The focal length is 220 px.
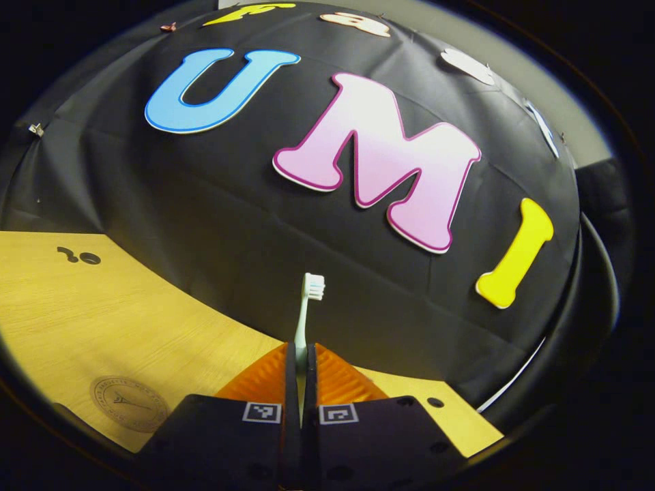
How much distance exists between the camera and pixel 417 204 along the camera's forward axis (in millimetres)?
353

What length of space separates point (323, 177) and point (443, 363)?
568 millimetres

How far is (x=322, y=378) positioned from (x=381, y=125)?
41.4 centimetres

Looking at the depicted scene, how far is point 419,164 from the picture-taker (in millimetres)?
347

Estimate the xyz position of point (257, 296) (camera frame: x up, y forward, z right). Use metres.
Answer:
(-0.106, 0.375, -0.127)

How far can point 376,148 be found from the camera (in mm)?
335

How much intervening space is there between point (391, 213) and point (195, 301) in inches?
17.09

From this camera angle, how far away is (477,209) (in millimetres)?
374

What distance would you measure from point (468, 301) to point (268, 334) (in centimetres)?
44.5

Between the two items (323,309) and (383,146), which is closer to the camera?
(383,146)

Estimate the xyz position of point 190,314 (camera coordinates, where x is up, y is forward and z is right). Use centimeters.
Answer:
(-14.8, 33.5, -25.7)

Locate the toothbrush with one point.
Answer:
(305, 320)

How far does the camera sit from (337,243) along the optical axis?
35.7cm

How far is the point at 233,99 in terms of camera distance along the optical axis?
29.9cm

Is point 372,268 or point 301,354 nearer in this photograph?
point 301,354

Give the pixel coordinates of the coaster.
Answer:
(129, 404)

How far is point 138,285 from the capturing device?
303mm

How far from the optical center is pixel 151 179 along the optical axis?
31.9 cm
